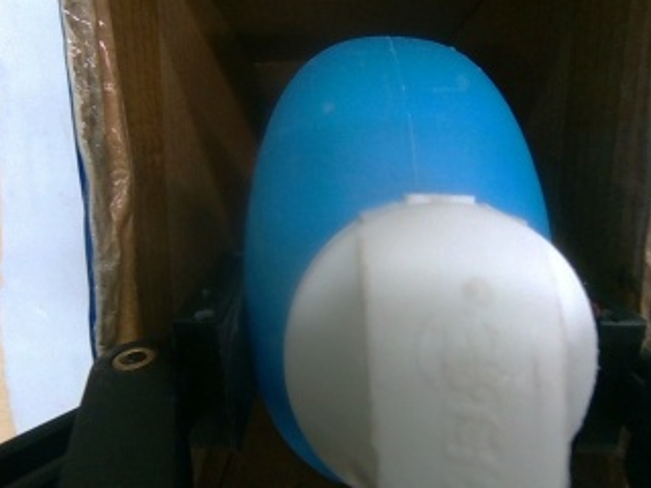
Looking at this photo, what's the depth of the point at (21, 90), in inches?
I'd estimate 9.4 in.
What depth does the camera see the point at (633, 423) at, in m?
Around 0.069 m.
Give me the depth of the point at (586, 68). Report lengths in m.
0.090 m.
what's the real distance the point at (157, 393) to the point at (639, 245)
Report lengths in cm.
Straight line: 8.3 cm.
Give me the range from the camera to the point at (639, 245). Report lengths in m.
0.076 m or so.
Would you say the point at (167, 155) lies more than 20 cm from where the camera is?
No.
